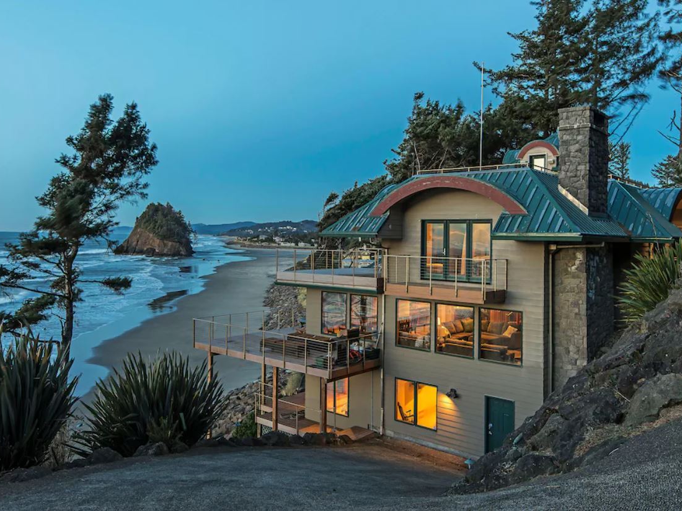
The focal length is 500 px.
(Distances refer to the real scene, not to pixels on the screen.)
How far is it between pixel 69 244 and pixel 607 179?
20.8 m

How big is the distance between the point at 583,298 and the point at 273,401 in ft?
29.7

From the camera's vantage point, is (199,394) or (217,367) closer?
(199,394)

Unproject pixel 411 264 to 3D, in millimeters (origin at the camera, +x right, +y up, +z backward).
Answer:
(2073, -254, -14462)

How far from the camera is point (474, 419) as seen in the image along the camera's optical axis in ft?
42.9

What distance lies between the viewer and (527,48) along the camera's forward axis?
1288 inches

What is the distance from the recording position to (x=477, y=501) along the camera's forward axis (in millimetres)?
3822

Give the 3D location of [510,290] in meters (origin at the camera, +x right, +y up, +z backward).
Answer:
(4.35, -0.89, -12.69)

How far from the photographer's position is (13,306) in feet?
131

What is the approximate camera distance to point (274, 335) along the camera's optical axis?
15635mm

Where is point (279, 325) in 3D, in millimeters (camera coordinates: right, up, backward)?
(-3834, -4411, -31343)

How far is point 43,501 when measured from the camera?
482cm

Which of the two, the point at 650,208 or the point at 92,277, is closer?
the point at 650,208

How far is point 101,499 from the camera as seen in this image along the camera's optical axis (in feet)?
15.7

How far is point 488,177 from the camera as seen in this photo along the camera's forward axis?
560 inches

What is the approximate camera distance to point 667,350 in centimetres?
572

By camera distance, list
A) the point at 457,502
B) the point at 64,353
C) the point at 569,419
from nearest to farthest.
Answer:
the point at 457,502 → the point at 569,419 → the point at 64,353

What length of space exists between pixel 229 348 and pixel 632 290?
36.4ft

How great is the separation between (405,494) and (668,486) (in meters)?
3.53

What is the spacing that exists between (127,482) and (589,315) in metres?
10.8

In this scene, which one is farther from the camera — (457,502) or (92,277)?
(92,277)

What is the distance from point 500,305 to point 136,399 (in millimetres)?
9011

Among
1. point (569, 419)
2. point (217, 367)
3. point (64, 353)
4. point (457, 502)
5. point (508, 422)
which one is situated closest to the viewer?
point (457, 502)
